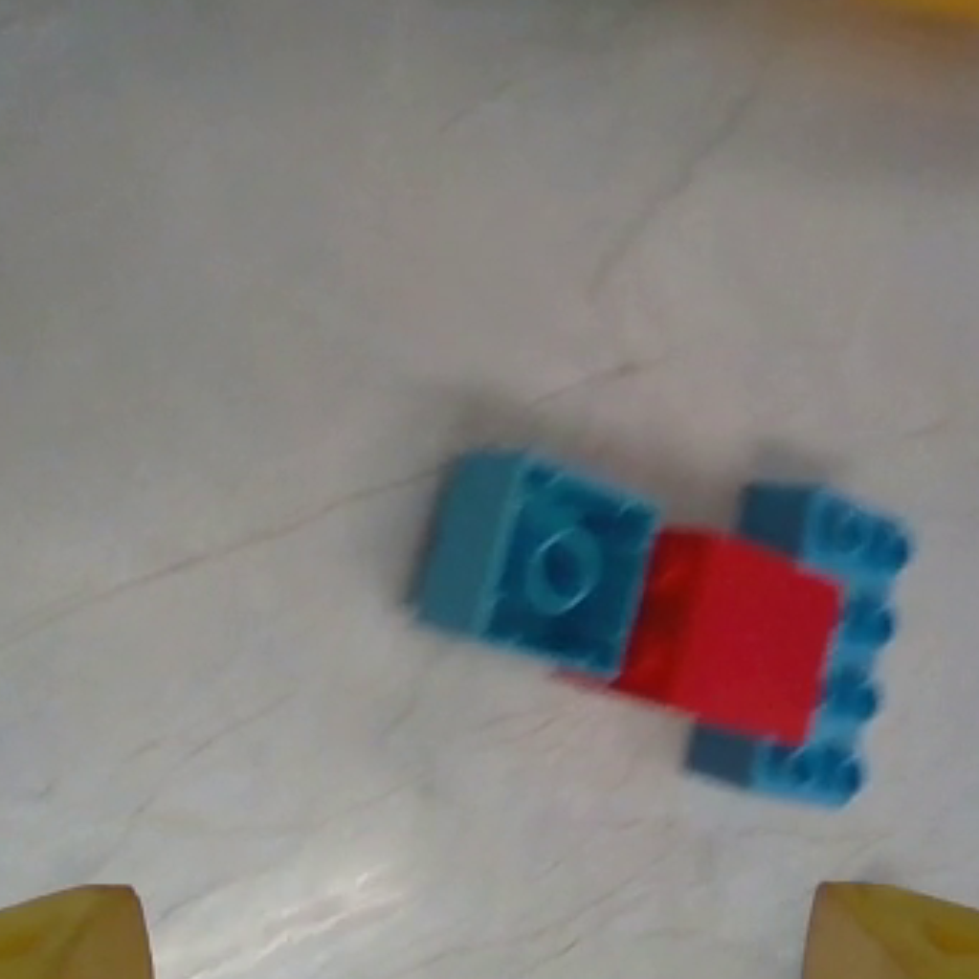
**Question:** Using the red lego at 733,624 as the anchor, say whether the square blue brick at 535,561 is right or left of it in the image.
**Answer:** left

**Question:** If the gripper travels 4cm the way it's pointing, do its fingertips pass the point level with the red lego at 733,624?
**Answer:** No.

